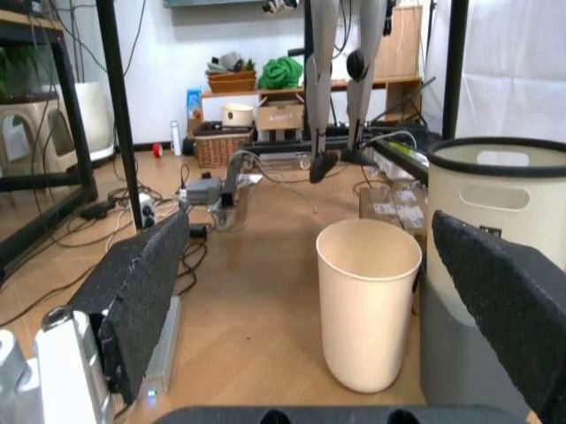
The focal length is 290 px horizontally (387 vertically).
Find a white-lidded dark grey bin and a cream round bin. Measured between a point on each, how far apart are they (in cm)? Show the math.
White-lidded dark grey bin: at (460, 362), depth ≈ 49.4 cm
Cream round bin: at (367, 302), depth ≈ 55.5 cm
Gap in the image plane ≈ 15.9 cm
Depth gap = 55.5 - 49.4 = 6.1 cm
Distance = √(gap in the image plane² + depth gap²) = √(15.9² + 6.1²) = 17.0 cm
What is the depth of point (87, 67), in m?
2.460
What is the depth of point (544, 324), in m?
0.074
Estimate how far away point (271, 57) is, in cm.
248.6
